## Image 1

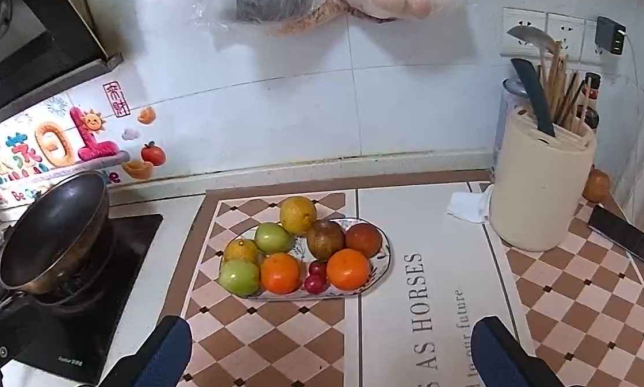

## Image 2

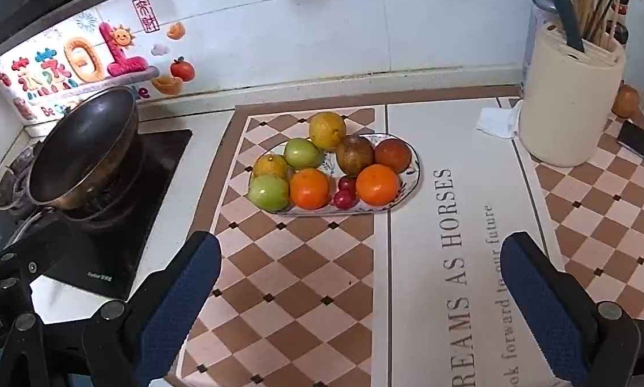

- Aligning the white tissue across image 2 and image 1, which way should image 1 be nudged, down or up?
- up
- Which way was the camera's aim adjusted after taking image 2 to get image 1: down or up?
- up
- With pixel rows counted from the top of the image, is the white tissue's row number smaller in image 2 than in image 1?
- yes
